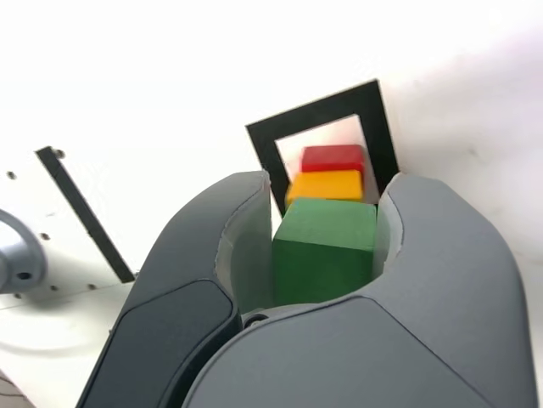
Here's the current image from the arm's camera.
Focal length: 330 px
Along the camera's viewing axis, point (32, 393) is 48.0 cm out.
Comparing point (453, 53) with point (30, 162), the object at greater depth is point (30, 162).
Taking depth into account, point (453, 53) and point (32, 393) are 65.1 cm apart.
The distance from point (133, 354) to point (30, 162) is 30.9 cm.
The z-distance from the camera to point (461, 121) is 21.9 cm.
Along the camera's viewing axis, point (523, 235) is 24.5 cm out.
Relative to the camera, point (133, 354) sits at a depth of 6.2 cm.
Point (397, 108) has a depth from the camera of 22.3 cm.
